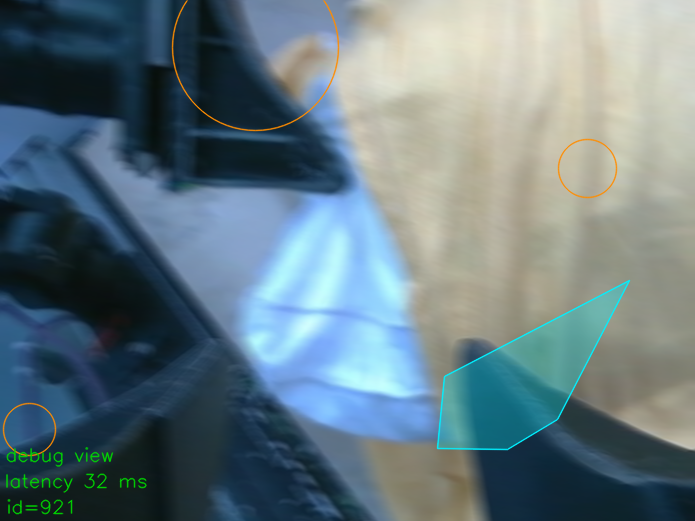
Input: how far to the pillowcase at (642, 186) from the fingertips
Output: Something like 13.5cm.
